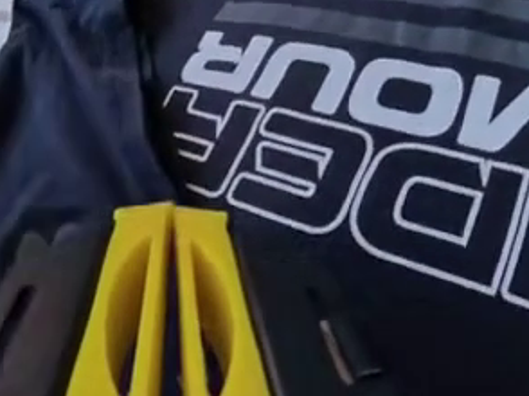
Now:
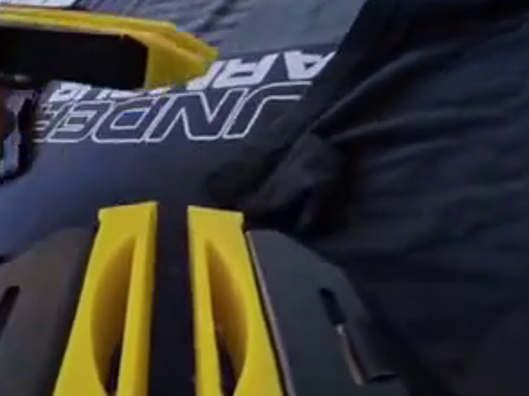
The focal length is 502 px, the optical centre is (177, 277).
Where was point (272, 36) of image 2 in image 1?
out of view
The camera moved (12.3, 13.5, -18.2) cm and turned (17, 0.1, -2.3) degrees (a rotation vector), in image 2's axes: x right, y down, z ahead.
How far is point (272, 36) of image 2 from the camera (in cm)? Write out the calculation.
Match in image 1: out of view, so can't triangulate
Depth: about 33.2 cm
